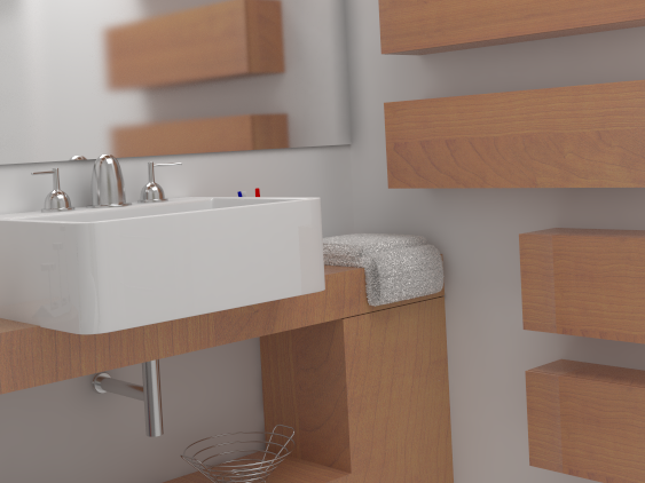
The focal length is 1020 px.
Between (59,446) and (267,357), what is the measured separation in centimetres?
66

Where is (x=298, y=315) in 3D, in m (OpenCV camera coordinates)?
(-0.06, 0.19, 2.60)

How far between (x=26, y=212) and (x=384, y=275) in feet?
3.09

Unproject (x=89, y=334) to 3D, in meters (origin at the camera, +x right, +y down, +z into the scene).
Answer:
(-0.50, 0.20, 2.19)

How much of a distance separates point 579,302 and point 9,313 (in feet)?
4.33

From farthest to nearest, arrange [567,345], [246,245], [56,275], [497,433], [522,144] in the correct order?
[497,433] → [567,345] → [522,144] → [246,245] → [56,275]

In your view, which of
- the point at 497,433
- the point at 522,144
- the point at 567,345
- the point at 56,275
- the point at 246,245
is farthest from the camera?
the point at 497,433

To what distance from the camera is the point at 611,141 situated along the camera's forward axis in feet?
7.72

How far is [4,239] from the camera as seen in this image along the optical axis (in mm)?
2189

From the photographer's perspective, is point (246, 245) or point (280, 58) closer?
point (246, 245)

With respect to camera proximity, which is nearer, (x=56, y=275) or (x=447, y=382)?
(x=56, y=275)

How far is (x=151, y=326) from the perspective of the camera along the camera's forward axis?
90.3 inches

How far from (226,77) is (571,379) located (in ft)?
4.06

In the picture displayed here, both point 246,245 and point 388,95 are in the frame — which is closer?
point 246,245

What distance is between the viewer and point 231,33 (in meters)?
2.86

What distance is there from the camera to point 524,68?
2698 millimetres

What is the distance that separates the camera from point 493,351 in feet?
9.46

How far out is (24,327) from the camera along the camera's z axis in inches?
82.4

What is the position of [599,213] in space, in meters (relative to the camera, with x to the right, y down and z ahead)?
(0.71, -0.07, 2.58)

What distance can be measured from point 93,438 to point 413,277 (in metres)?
0.95

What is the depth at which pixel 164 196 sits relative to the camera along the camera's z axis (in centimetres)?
262

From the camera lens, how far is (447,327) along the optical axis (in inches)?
118

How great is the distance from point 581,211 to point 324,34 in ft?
3.25
